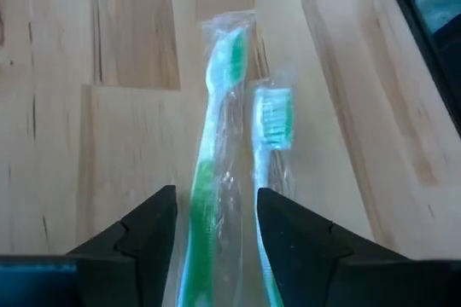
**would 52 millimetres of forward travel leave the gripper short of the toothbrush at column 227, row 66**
no

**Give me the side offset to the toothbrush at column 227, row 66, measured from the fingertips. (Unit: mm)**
7 millimetres to the right

